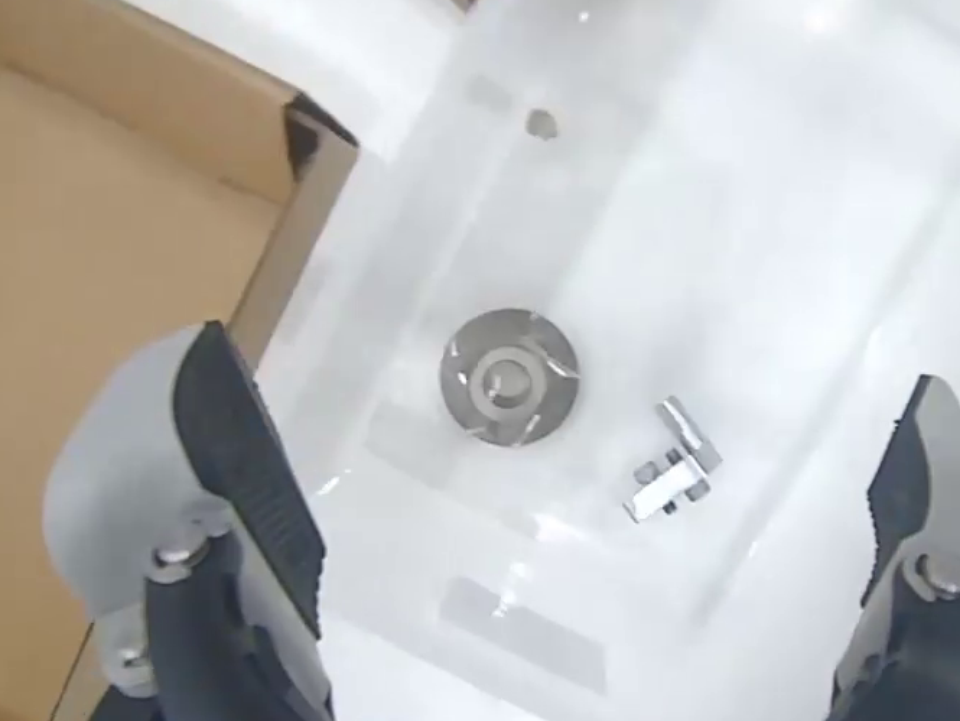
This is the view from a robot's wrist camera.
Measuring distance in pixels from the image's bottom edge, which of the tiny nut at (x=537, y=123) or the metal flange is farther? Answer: the tiny nut
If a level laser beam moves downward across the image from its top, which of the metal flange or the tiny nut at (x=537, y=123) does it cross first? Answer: the tiny nut
